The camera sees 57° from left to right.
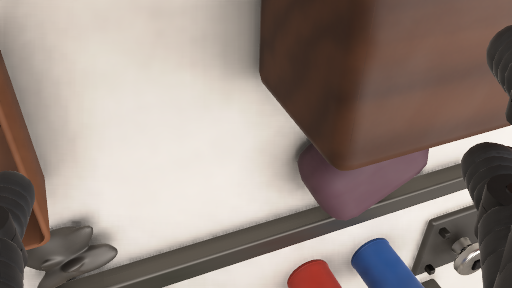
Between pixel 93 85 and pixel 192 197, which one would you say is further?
pixel 192 197

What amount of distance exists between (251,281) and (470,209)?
24.3 cm

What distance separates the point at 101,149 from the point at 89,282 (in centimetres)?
10.8

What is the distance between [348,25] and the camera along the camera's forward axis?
17.9 cm

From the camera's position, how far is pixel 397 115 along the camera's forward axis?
0.208 m

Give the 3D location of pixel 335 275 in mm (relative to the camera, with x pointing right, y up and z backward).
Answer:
(80, -132, -471)

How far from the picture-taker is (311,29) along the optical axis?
0.207 meters

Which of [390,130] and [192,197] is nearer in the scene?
[390,130]

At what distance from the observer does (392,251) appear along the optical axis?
1.478 ft

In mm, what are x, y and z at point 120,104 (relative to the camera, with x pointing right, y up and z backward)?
(-76, 22, -264)

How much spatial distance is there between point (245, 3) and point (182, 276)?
20.2 centimetres

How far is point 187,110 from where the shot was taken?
28.5 cm

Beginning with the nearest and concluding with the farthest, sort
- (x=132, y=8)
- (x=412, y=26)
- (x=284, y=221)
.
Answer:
(x=412, y=26) → (x=132, y=8) → (x=284, y=221)

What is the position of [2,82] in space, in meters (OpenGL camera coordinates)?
(-0.110, 0.027, -0.204)

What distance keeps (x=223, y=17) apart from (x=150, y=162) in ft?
0.335

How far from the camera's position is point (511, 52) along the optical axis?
0.373ft

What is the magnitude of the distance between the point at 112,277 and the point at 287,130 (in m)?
0.160

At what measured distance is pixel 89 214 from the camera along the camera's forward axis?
0.302 metres

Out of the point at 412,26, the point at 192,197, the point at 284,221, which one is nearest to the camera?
the point at 412,26

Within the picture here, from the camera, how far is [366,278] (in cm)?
44.5

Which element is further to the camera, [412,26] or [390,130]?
[390,130]

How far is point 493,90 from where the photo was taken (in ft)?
0.737

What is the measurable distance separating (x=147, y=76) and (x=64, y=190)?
0.291 feet
